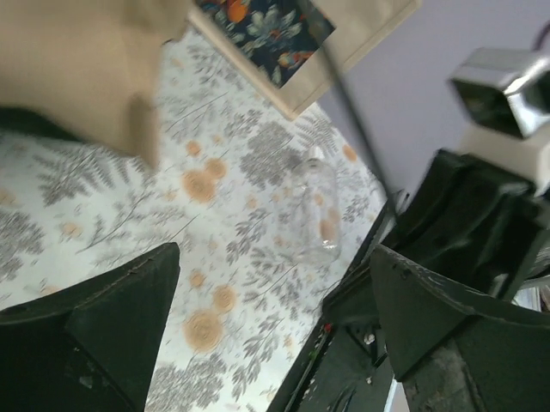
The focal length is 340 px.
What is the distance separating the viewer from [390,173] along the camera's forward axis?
751 mm

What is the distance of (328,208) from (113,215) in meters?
0.336

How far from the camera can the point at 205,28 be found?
0.548 meters

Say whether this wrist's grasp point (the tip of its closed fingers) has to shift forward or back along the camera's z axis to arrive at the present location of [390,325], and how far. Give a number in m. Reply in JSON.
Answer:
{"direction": "back", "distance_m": 0.028}

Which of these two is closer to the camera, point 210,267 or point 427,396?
point 427,396

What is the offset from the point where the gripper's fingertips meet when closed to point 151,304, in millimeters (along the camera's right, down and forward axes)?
(-42, 14, -31)

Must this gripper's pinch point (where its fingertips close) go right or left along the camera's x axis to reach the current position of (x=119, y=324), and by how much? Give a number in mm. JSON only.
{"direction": "left", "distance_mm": 43}

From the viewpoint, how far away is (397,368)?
0.115 meters

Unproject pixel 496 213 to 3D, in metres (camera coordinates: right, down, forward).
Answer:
(0.114, 0.002, 0.172)

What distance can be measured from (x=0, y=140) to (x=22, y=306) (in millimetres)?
309

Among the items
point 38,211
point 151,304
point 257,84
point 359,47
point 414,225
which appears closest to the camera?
point 151,304

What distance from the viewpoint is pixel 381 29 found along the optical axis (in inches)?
18.73

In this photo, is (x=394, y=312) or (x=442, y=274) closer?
(x=394, y=312)

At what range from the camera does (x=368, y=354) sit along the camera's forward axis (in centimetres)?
46.2

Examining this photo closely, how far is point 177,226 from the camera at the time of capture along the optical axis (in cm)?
37.7

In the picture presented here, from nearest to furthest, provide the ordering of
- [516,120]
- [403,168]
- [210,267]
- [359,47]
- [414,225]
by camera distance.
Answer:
[516,120]
[414,225]
[210,267]
[359,47]
[403,168]

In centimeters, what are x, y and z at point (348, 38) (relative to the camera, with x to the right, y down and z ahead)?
(10.9, -25.8, 50.2)

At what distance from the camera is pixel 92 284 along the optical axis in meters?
0.095

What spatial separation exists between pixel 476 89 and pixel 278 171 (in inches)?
14.32

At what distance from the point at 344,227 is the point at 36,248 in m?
0.425

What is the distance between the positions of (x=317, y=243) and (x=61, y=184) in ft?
1.098

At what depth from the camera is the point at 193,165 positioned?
428 mm

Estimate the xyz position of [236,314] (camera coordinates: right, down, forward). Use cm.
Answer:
(-4.4, 11.9, 37.6)

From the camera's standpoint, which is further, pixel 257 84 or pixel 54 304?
pixel 257 84

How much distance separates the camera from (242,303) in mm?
387

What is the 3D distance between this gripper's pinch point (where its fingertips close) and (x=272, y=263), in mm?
294

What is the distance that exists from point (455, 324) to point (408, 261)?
1.74 inches
